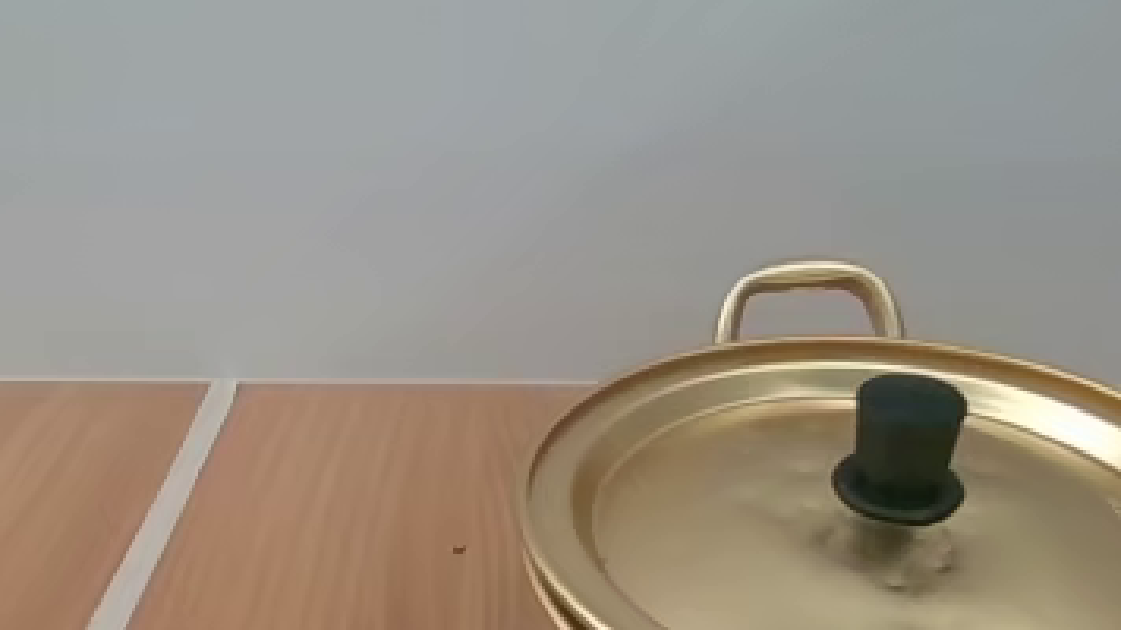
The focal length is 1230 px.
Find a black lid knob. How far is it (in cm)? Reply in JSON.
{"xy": [895, 477], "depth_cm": 26.4}
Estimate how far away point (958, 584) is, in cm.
24.8
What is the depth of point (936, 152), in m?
0.433
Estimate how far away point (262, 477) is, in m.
0.442
